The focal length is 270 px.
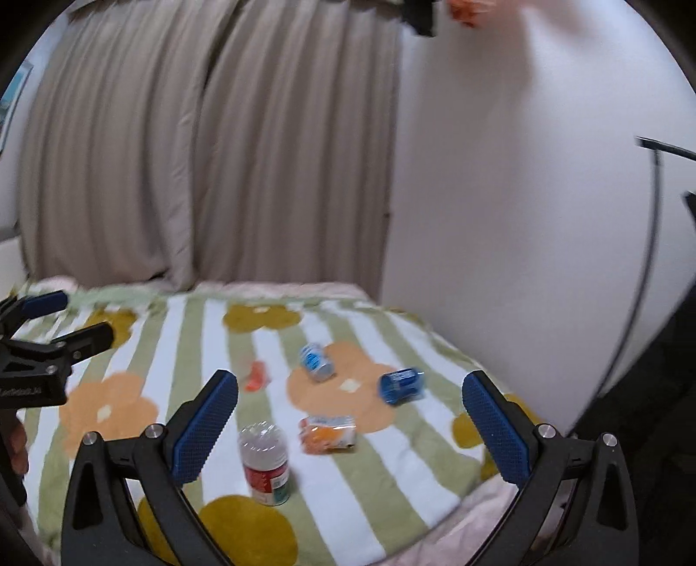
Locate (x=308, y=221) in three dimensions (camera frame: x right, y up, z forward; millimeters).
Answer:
(-180, 344, 1203)

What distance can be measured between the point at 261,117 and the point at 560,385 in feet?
4.97

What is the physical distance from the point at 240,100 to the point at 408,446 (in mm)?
1396

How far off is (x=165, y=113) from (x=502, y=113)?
4.208ft

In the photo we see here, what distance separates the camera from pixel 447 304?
0.92 meters

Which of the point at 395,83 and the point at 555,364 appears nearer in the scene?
the point at 555,364

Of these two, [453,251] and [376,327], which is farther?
[453,251]

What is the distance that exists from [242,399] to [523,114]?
1058mm

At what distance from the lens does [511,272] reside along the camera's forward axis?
675mm

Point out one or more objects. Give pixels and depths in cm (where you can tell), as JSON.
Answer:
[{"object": "fleecy striped blanket", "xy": [183, 361], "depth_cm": 54.7}, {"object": "clear ribbed plastic cup", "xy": [265, 464]}]

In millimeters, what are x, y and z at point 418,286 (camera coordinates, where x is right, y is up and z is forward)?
(293, 41, 1082)

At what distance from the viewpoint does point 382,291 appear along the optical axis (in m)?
1.35

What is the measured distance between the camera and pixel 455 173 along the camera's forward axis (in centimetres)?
84.5

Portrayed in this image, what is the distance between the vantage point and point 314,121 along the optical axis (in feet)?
3.48

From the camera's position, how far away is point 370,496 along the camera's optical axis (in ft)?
0.98

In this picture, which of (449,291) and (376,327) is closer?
(376,327)

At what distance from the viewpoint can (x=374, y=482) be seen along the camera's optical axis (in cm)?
32.3

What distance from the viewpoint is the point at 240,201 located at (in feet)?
3.55
